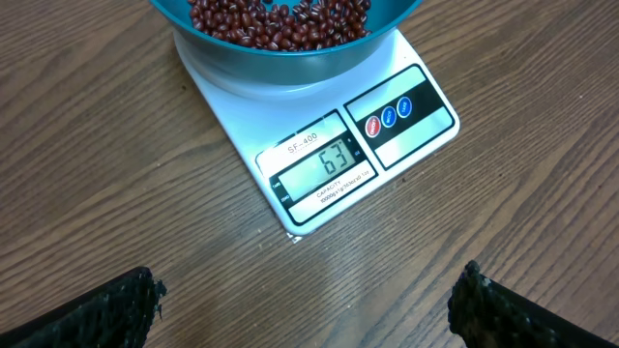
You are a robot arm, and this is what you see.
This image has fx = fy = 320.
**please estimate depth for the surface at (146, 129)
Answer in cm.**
23.3 cm

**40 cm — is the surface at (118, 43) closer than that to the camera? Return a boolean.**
true

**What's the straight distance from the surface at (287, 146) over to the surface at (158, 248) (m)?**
0.113 m

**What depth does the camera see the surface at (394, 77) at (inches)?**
9.1 in

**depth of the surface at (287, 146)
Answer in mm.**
216 mm

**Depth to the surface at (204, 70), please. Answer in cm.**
20.8 cm

